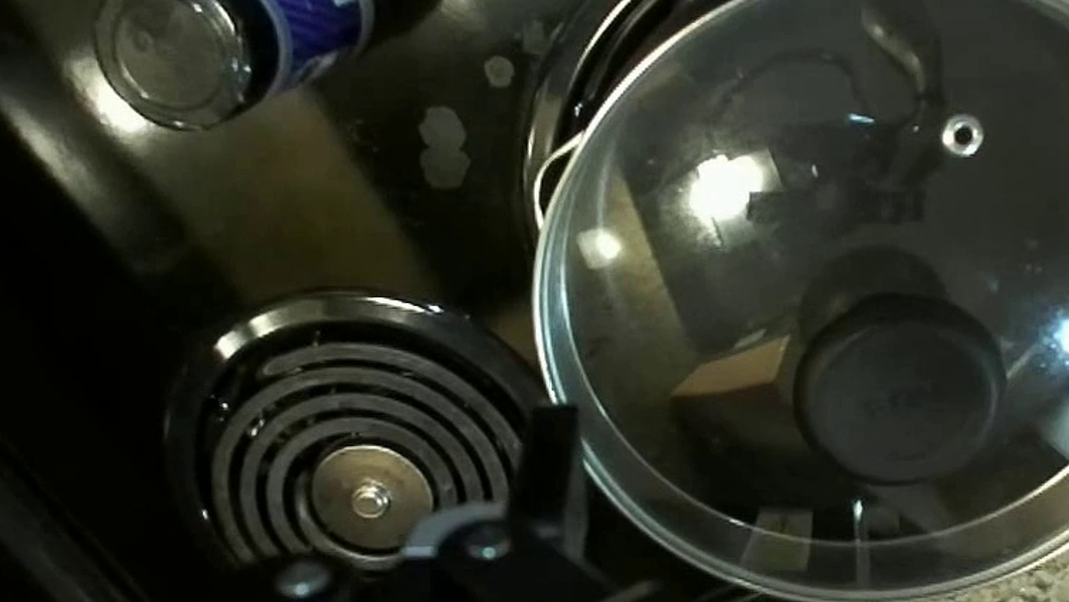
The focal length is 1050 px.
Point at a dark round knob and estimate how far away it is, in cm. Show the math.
Pixel: (902, 373)
Opposite edges: (852, 475), (944, 300)
Apparent span = sqrt((944 - 852)**2 + (475 - 300)**2) = 198 px
Real span ~ 5.0 cm
Depth = focal length * real span / apparent span = 1050 * 5.0 / 198 = 26.5 cm
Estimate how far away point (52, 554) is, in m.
0.48
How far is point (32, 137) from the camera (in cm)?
41.4
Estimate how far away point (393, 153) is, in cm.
40.8
